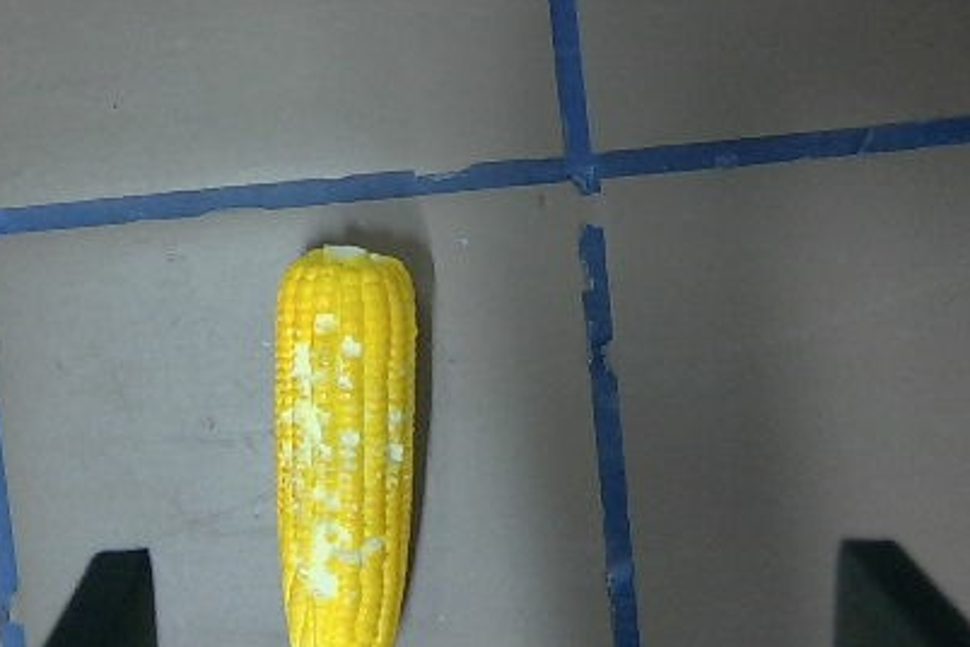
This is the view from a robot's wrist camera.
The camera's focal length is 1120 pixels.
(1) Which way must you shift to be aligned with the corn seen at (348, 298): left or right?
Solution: left
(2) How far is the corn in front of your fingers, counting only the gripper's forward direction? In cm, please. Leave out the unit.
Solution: 22.0
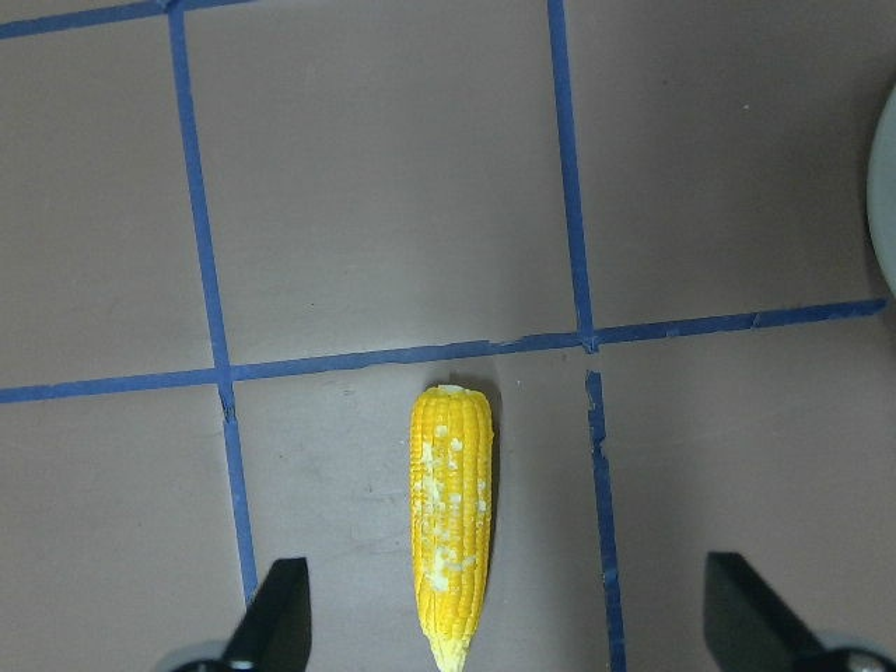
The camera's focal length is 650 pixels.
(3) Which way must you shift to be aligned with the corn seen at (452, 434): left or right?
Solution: left
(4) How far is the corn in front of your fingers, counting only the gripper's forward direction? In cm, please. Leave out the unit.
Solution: 21.3
